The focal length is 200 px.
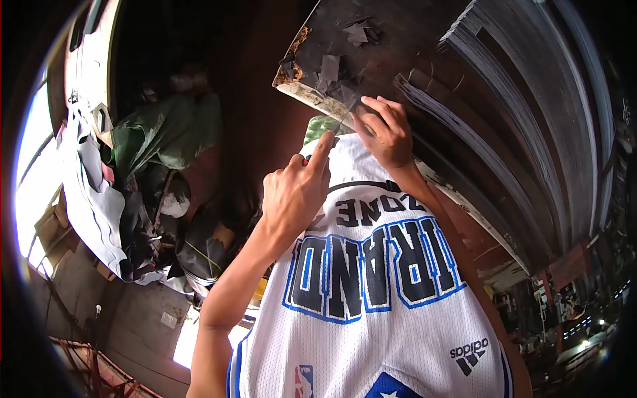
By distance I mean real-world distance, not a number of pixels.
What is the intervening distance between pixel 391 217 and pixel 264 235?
0.161 m

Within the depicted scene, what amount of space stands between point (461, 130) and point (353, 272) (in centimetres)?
32.5

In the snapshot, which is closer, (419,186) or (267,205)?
(267,205)

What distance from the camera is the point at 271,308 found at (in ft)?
0.629

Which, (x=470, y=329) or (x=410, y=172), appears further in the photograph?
(x=410, y=172)

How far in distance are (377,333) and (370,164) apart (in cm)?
32.7

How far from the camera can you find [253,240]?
0.252 meters

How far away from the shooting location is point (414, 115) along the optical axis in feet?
1.093

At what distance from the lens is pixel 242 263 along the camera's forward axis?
250 millimetres

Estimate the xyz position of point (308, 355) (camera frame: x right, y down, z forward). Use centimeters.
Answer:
(-1.9, 13.4, 13.7)

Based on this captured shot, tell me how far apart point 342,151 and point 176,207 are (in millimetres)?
2044

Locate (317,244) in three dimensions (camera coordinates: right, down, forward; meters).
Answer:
(-0.015, 0.054, 0.241)

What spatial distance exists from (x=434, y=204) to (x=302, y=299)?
0.268 m

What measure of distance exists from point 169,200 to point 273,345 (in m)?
2.163

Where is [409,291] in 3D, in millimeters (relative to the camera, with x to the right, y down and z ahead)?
(75, 86, 168)

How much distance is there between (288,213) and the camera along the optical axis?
0.788 ft

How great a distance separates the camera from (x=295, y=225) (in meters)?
0.246

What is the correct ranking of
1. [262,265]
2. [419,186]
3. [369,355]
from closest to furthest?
[369,355], [262,265], [419,186]

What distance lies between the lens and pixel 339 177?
1.295ft

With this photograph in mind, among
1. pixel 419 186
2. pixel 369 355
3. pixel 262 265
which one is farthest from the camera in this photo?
pixel 419 186

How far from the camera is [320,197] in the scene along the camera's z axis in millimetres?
260

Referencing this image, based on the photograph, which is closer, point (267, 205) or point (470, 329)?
point (470, 329)

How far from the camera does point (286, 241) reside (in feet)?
0.820
